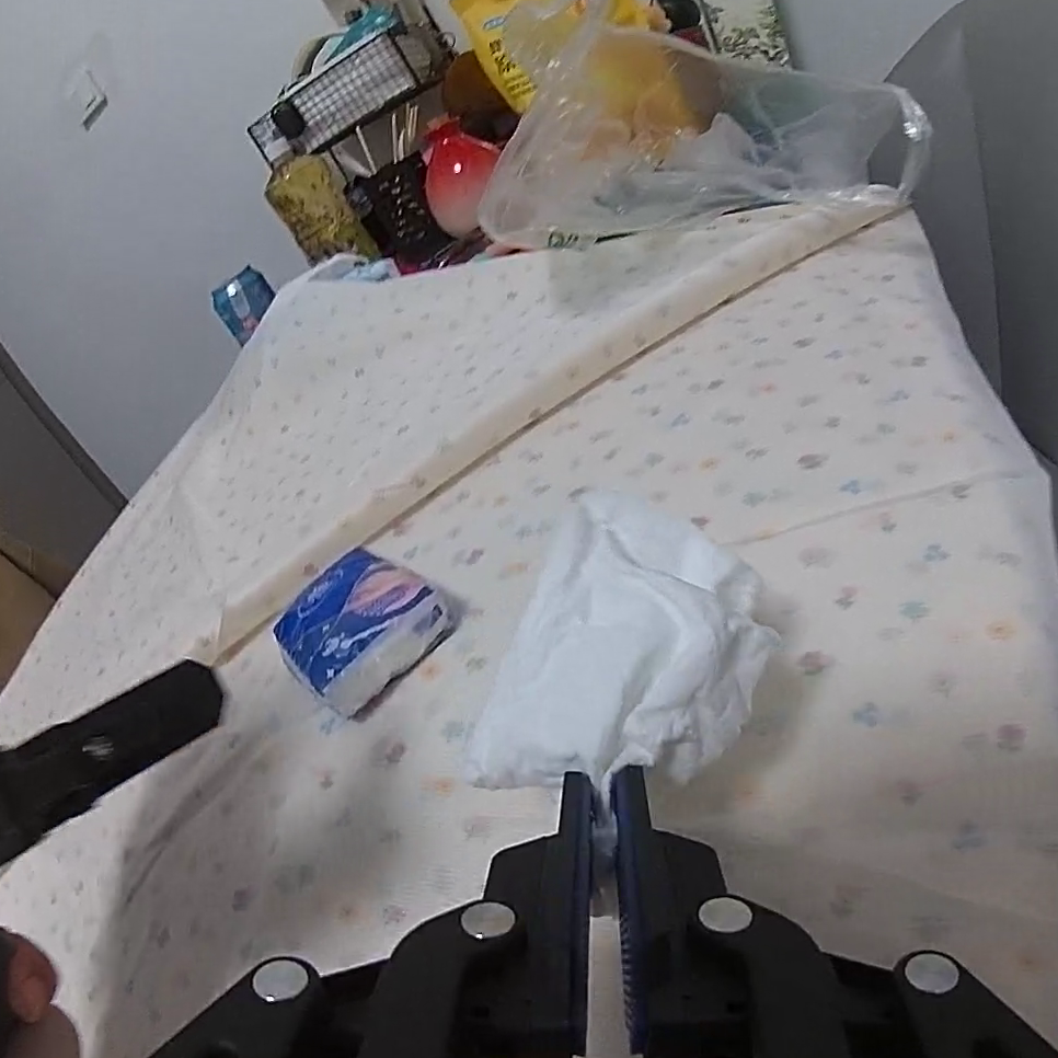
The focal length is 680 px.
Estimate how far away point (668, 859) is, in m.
0.094
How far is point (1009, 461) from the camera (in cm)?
19.3
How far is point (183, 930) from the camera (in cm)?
19.1
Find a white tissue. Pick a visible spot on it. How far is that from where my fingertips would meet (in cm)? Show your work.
Where the fingertips would meet: pixel (600, 800), depth ≈ 12.9 cm
White tissue: pixel (640, 651), depth ≈ 13.7 cm
Forward = object depth − fingertip depth = 13.7 − 12.9 = 0.8 cm
Right of the fingertips ≈ 0.8 cm
Down from the fingertips ≈ -2.9 cm
Total distance = √(forward² + right² + down²) = √(0.8² + 0.8² + (-2.9)²) = 3.1 cm
